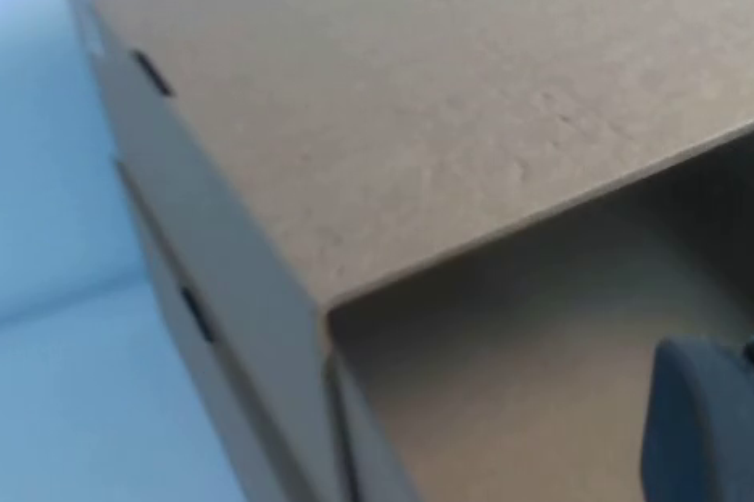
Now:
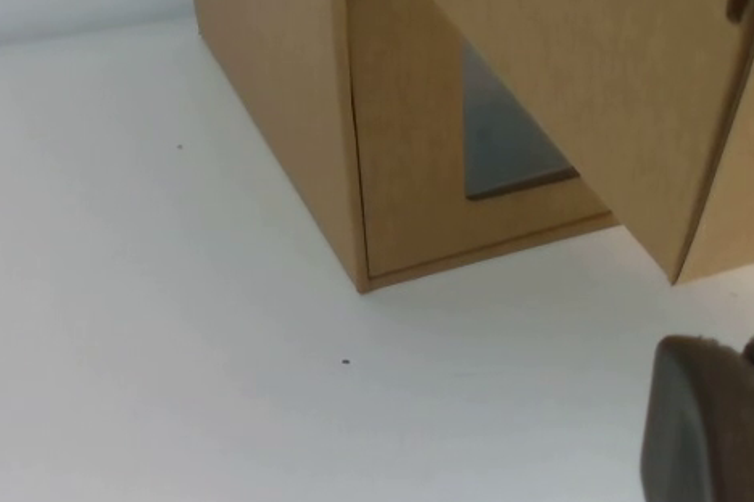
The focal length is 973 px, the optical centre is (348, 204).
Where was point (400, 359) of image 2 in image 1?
out of view
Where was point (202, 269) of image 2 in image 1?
out of view
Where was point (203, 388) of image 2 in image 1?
out of view
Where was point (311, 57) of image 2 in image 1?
out of view
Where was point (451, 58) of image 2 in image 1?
out of view
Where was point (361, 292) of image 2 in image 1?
out of view
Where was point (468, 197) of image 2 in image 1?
out of view
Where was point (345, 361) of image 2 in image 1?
out of view
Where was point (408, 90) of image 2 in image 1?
out of view
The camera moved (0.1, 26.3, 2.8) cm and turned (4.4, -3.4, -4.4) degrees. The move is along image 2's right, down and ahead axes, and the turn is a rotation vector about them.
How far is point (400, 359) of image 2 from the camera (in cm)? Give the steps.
In image 1: out of view, so can't triangulate
Depth by eye ≈ 38.3 cm
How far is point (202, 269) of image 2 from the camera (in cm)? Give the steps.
In image 1: out of view, so can't triangulate
Depth by eye ≈ 43.9 cm
